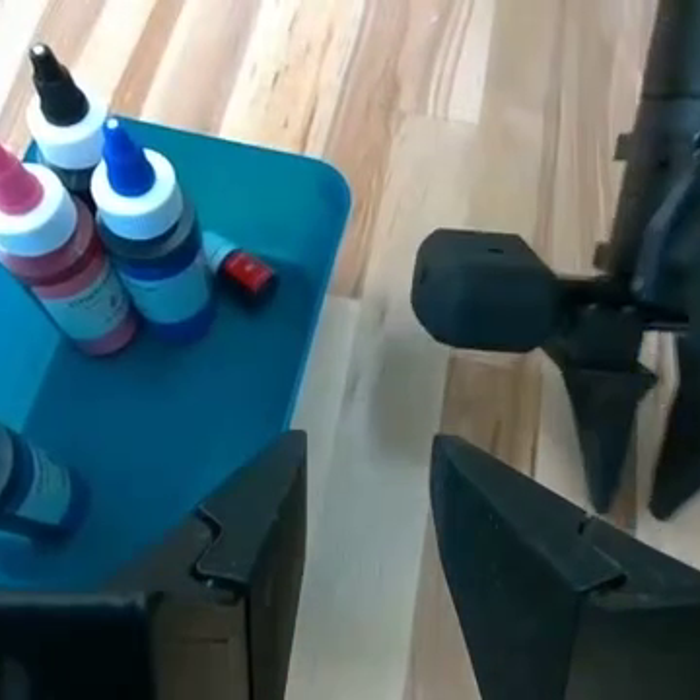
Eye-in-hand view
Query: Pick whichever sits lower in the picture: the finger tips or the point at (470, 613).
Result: The point at (470, 613).
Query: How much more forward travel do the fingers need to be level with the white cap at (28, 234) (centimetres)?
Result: 10.0 cm.
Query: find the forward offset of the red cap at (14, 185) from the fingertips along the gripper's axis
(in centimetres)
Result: 9.5 cm.
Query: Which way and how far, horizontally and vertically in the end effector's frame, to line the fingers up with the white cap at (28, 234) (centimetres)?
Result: Left by 10.2 cm and up by 2.4 cm.
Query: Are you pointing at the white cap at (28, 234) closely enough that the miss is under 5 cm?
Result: No.
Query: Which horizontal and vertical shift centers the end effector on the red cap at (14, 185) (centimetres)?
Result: Left by 10.2 cm and up by 3.9 cm.
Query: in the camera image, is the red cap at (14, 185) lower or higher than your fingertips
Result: Higher.
